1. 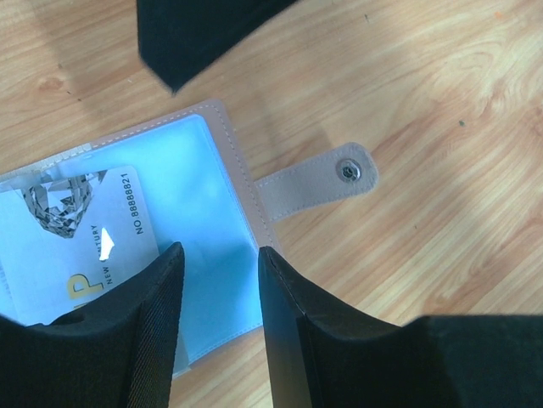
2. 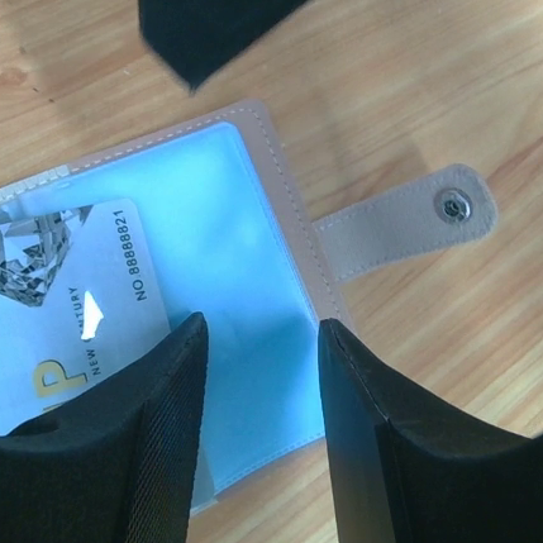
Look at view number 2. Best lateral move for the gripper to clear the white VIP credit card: right.
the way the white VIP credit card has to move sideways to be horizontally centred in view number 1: right.
